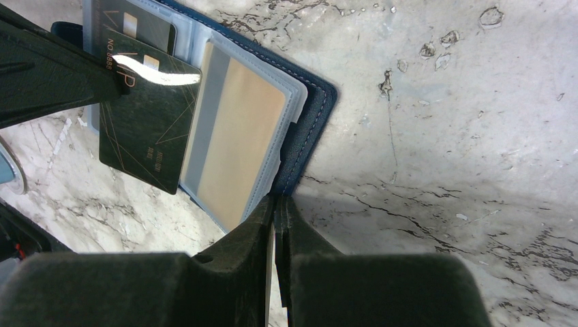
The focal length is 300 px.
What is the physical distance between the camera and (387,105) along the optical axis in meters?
0.11

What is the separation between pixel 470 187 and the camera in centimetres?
10.7

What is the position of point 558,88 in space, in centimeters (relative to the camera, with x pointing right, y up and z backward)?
(7.9, 2.3, -8.6)

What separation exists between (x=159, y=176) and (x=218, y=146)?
0.06 metres

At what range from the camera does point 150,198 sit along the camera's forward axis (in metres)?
0.22

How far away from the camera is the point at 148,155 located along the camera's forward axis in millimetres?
174

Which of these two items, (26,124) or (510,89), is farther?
(26,124)

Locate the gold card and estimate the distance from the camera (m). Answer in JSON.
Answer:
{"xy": [236, 136], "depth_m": 0.141}

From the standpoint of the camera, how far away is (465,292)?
31 millimetres

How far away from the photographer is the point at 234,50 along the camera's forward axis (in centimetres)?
13.1

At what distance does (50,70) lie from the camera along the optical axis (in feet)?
0.46

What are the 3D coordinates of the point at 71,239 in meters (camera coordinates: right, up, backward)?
(-0.247, -0.083, -0.328)

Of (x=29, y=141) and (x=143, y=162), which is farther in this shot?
(x=29, y=141)

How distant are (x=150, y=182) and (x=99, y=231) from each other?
0.15 meters

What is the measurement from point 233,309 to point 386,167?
0.09m

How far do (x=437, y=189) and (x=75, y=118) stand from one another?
260 mm

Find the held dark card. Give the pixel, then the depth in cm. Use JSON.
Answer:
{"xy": [146, 122], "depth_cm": 16.6}

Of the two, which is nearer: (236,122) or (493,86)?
(493,86)

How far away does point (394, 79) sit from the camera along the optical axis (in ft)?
0.35
